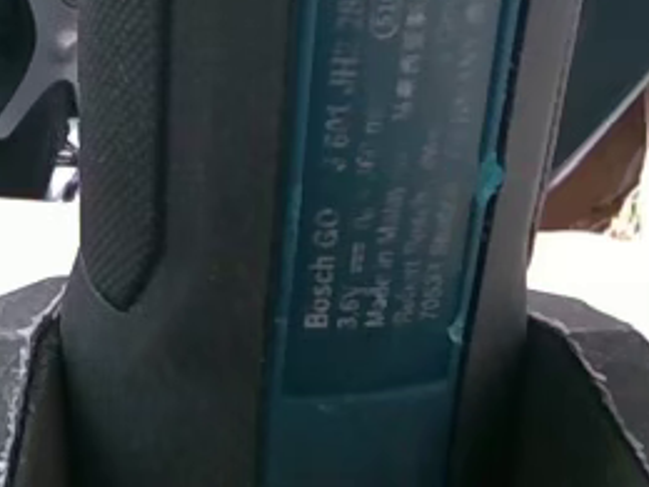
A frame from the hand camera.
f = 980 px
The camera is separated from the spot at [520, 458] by 82mm.
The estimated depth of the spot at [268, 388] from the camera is 67mm.
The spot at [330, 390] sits 68mm from the camera.
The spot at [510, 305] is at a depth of 74mm.
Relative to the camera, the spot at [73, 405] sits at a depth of 76mm.
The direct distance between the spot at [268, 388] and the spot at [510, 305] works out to 19mm.
